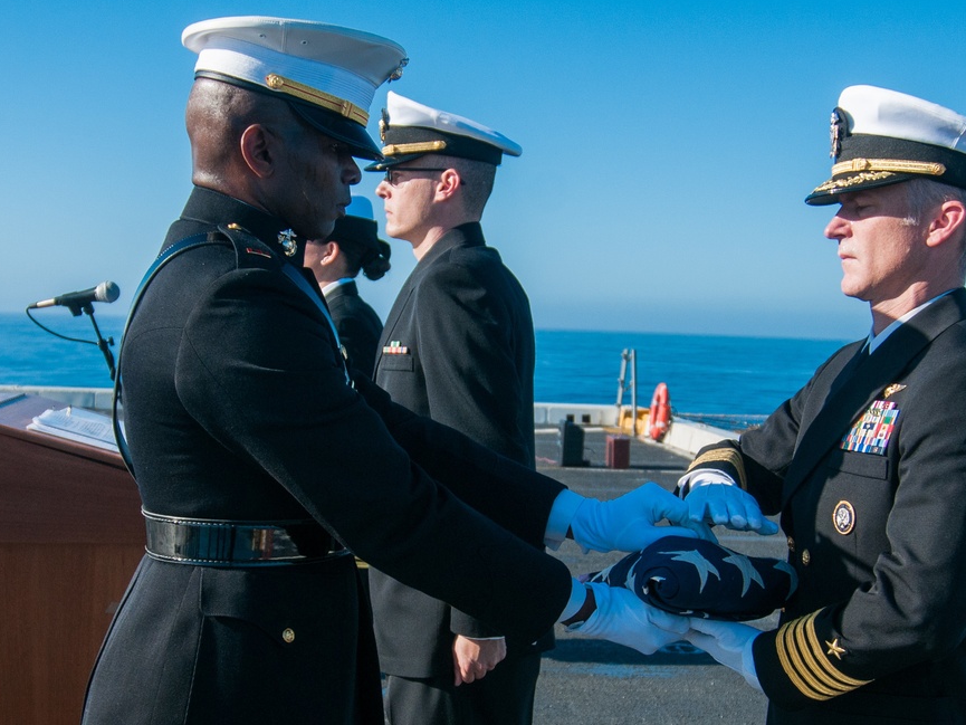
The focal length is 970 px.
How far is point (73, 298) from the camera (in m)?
3.521
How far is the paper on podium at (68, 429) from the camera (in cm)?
296.2
